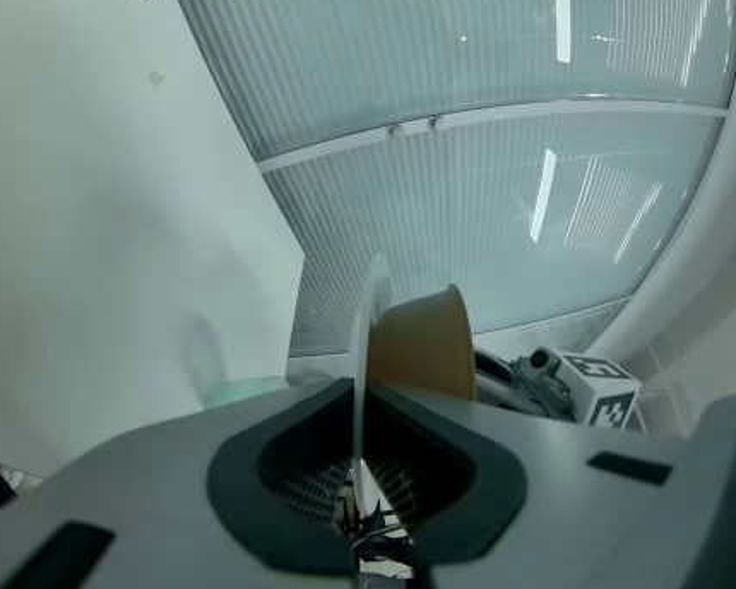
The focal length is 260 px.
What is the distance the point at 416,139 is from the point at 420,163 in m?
0.07

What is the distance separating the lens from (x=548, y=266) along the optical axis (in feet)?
2.83

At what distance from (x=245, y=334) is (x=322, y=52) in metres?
0.58

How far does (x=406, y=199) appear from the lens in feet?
2.23

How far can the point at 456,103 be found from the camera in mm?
467

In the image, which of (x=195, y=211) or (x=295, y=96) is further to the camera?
(x=295, y=96)

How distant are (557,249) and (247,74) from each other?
1067mm

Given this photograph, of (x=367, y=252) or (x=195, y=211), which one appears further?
(x=367, y=252)

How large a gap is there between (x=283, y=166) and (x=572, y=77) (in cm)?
74.5

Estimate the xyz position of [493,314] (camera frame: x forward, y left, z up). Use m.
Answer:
(1.105, -0.562, -0.097)

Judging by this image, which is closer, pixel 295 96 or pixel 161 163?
pixel 161 163

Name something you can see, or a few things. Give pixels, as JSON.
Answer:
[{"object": "bowl", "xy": [427, 348]}, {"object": "thin white plate", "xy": [360, 345]}]

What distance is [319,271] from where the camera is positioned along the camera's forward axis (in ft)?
3.06

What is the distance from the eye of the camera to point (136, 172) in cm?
21.2

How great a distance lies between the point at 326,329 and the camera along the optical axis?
125.0cm

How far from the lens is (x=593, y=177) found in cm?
56.7

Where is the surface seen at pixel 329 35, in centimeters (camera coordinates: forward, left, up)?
(36.2, 7.4, 51.5)

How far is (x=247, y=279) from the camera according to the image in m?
0.43
